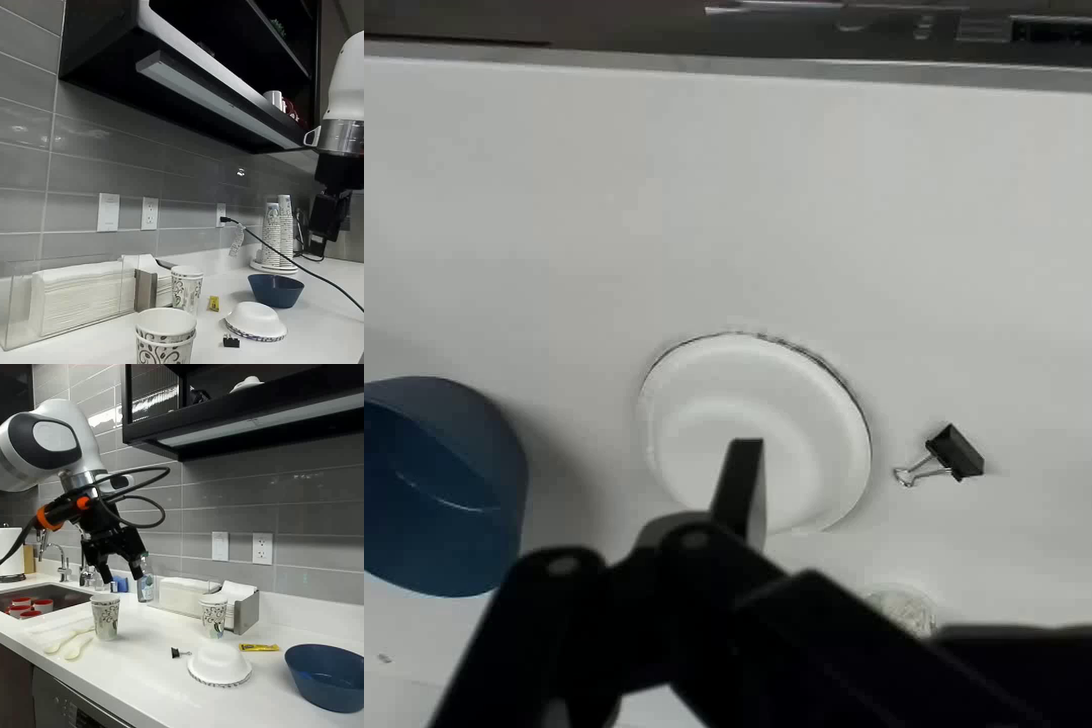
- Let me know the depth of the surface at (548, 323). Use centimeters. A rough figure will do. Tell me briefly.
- I'd say 48 cm.
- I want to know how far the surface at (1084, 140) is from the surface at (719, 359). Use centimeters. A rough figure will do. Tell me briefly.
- It comes to 23 cm.
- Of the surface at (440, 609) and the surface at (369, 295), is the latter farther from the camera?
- no
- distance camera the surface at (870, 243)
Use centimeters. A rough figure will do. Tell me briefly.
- The surface at (870, 243) sits about 38 cm away.
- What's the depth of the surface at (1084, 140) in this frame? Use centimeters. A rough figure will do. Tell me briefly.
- The camera is 32 cm from the surface at (1084, 140).
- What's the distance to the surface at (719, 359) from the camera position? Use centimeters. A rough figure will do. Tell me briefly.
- I'd say 44 cm.
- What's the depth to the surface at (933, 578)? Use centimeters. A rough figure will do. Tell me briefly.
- Around 49 cm.
